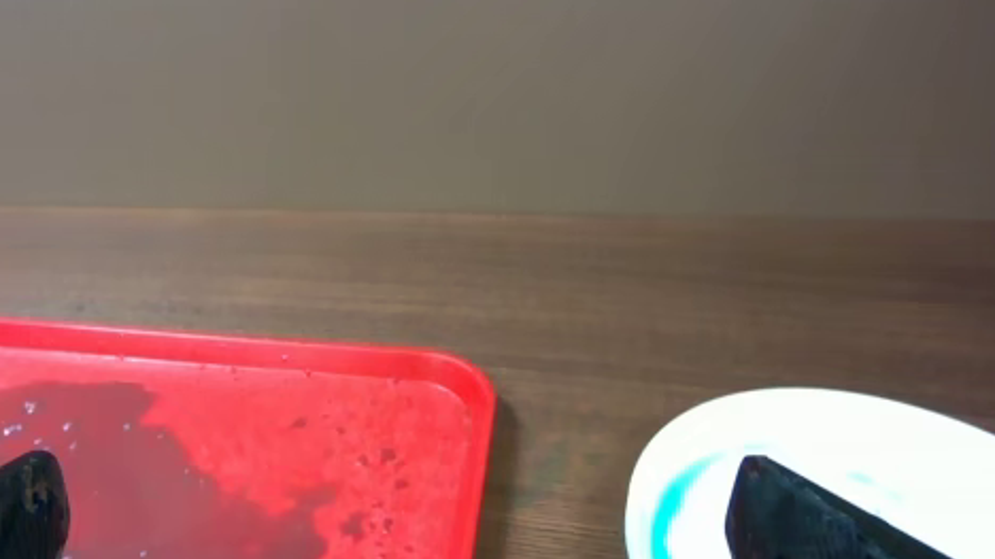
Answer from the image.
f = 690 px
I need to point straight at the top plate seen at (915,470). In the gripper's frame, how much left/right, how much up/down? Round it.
It's 23 cm to the right and 15 cm down.
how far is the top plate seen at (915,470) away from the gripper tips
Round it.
I'd put it at 32 cm.
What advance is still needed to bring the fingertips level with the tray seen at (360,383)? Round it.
Roughly 27 cm ahead of the tips.
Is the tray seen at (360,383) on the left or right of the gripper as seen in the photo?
Left.
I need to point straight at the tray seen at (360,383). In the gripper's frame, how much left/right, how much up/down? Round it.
To center the tray seen at (360,383) on the tool axis, the gripper moves 2 cm to the left and 18 cm down.
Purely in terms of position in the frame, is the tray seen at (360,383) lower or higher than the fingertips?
The tray seen at (360,383) is higher in the frame.
